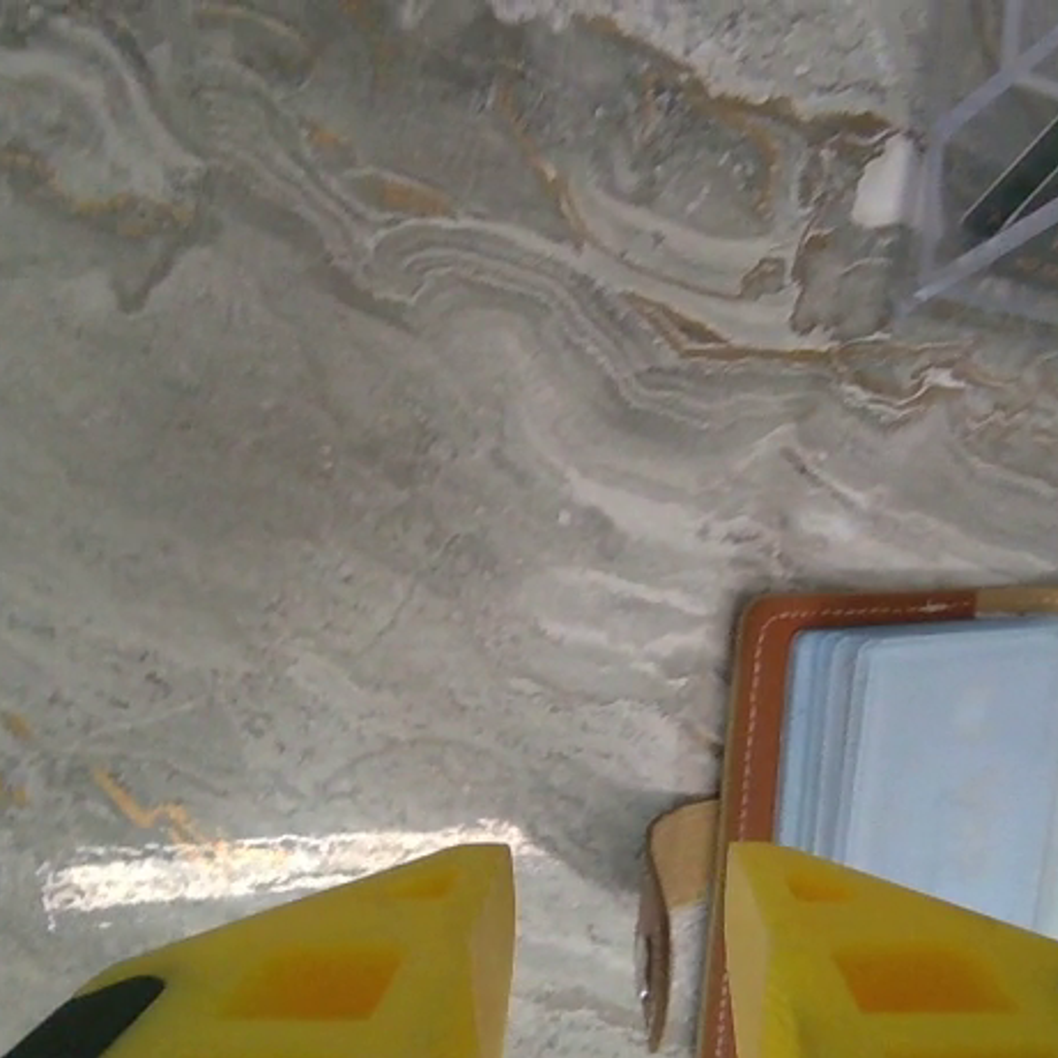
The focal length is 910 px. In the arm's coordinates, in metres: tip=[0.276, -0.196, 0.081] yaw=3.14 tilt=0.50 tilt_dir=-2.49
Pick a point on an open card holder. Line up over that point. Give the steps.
Open card holder: pixel (1056, 806)
Spot straight below the gripper: (461, 702)
Gap right in the picture ≈ 0.129 m
Gap up in the picture ≈ -0.038 m
Picture right, in the arm's axes = (cos(yaw), sin(yaw)) = (cos(3.14), sin(3.14)) = (-1.000, 0.002)
Picture up, in the arm's axes = (-sin(yaw), cos(yaw)) = (-0.002, -1.000)
Move = gap right · picture right + gap up · picture up = 0.129 · (-1.000, 0.002) + (-0.038) · (-0.002, -1.000) = (-0.129, 0.038) m
New position = tip + move = (0.276, -0.196) + (-0.129, 0.038) = (0.147, -0.158) m
Distance to move = √((-0.129)² + 0.038²) = 0.134 m
Already lined up (within 0.02 m)? 0.134 ≥ 0.02, so no
